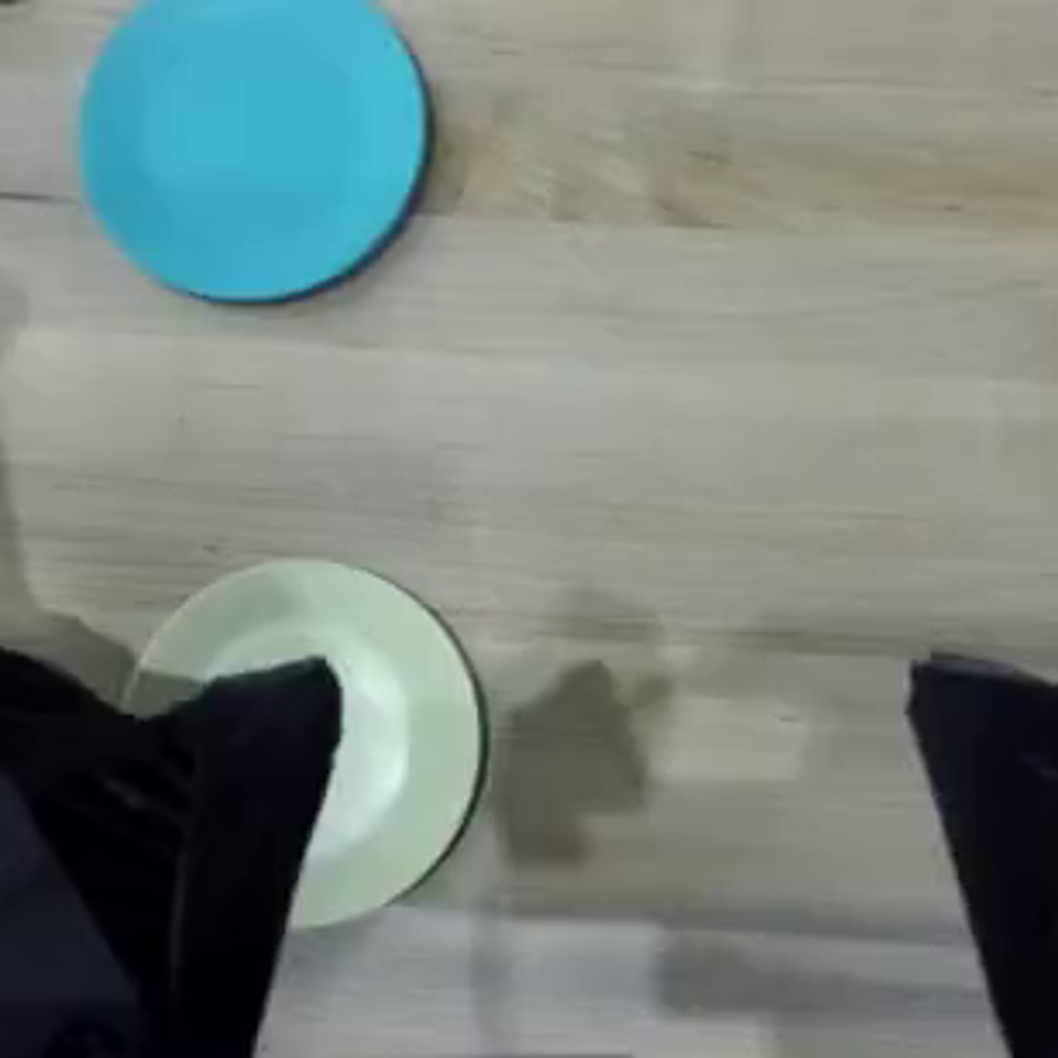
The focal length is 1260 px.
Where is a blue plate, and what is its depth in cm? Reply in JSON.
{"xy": [252, 101], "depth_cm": 41.5}
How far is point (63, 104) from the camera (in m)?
0.422
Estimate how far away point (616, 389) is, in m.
0.407
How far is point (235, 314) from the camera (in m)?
0.414
